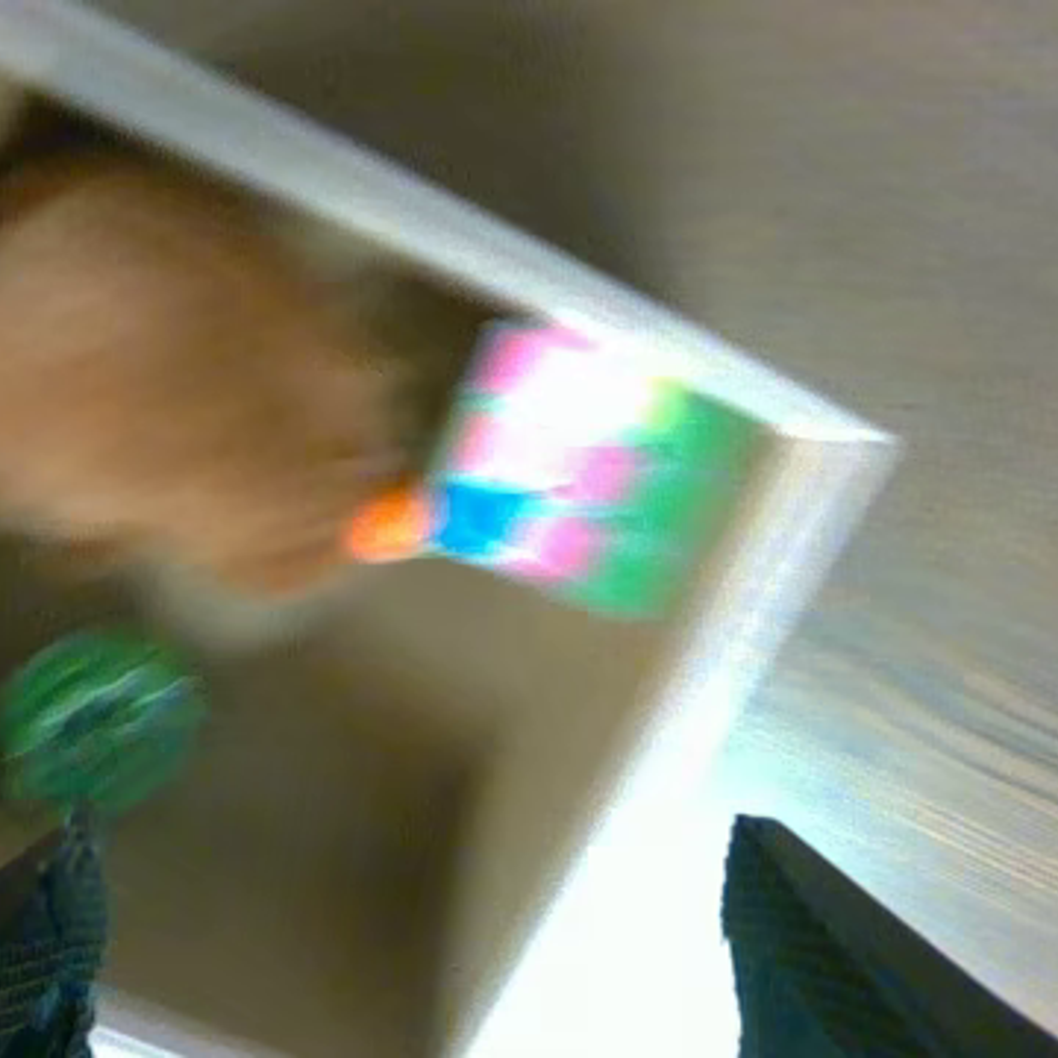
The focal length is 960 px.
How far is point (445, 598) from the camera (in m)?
0.286
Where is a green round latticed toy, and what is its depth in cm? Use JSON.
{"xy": [101, 703], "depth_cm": 27.1}
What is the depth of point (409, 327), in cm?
26.6
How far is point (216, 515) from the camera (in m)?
0.214
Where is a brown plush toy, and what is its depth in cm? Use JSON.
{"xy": [148, 395], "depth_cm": 19.3}
